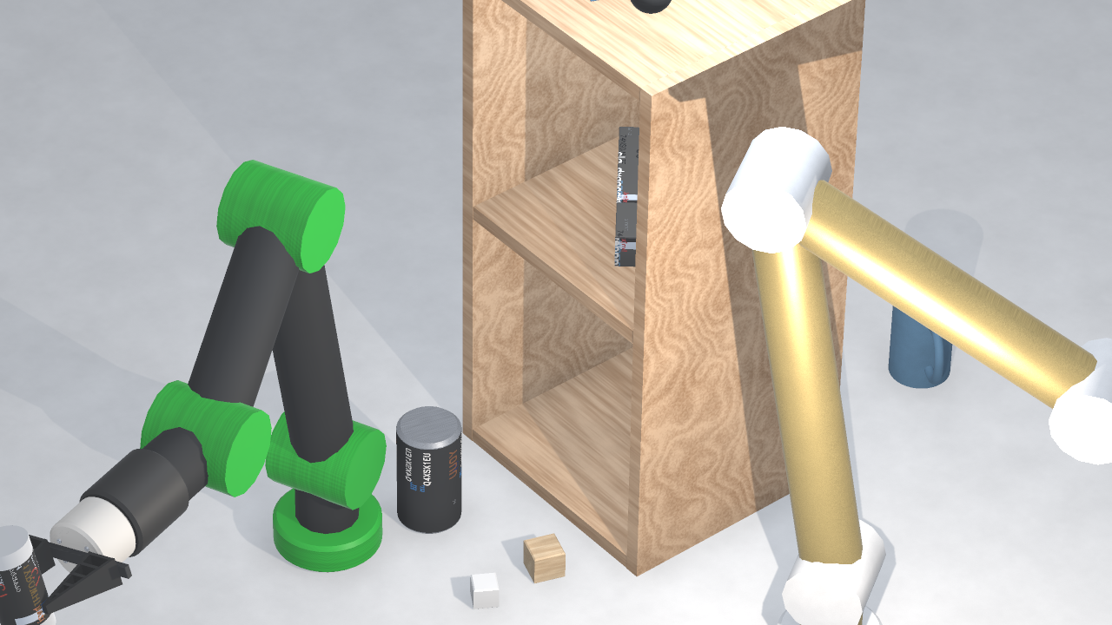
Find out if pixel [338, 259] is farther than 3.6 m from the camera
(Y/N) Y
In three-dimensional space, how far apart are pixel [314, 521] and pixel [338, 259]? ~0.5 m
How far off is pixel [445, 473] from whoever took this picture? The depth is 4.8 m.
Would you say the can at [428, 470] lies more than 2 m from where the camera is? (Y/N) Y
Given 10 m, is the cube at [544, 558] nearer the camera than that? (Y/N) Y
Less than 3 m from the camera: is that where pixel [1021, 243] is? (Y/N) N
